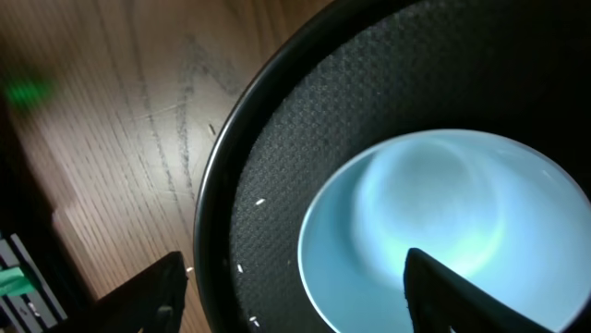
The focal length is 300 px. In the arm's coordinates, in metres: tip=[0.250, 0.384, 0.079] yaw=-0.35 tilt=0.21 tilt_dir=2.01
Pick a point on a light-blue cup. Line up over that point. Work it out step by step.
Light-blue cup: pixel (452, 192)
Spot straight below the gripper: (315, 184)
Error right in the image ≈ 0.077 m
Error up in the image ≈ 0.000 m
Image right, in the arm's axes = (cos(yaw), sin(yaw)) = (cos(-0.35), sin(-0.35)) = (0.939, -0.343)
Image up, in the arm's axes = (-sin(yaw), cos(yaw)) = (0.343, 0.939)
Move = error right × image right + error up × image up = 0.077 × (0.939, -0.343) + 0.000 × (0.343, 0.939) = (0.072, -0.026) m
Goal = tip + move = (0.250, 0.384) + (0.072, -0.026) = (0.322, 0.358) m
Distance to move = √(0.072² + (-0.026)²) = 0.077 m
Lined up before the move (within 0.02 m)? 0.077 ≥ 0.02, so no
